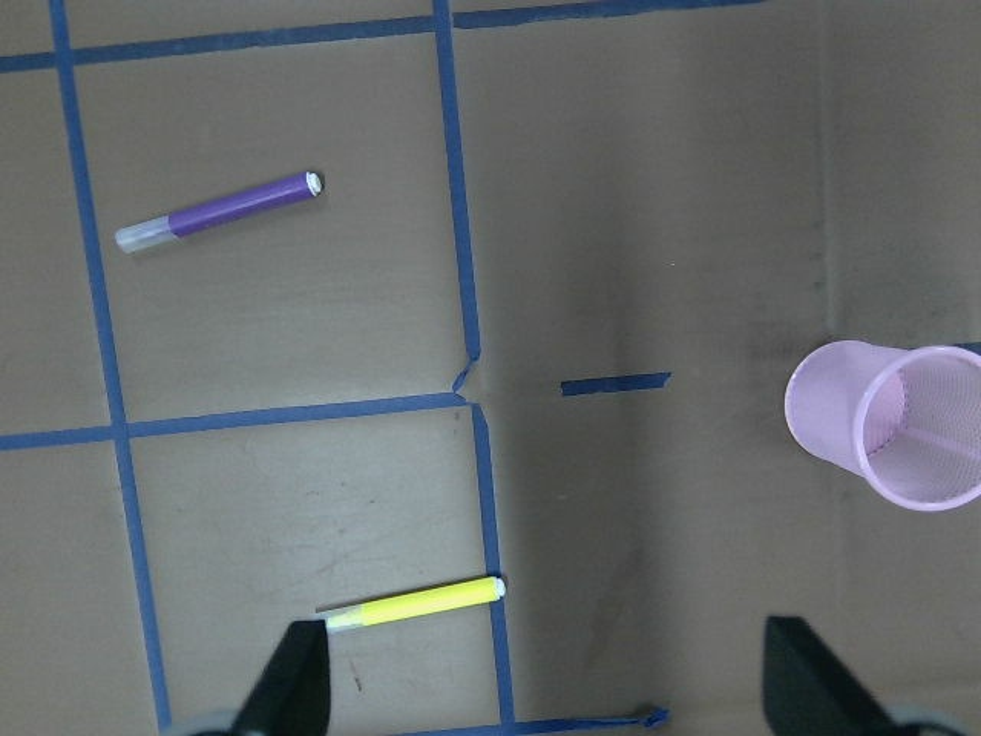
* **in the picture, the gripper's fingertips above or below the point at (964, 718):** Above
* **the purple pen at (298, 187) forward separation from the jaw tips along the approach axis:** 30.5 cm
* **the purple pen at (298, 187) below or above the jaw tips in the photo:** Above
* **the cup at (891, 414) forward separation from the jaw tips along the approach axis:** 31.2 cm
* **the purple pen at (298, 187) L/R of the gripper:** Left
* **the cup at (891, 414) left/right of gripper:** Right
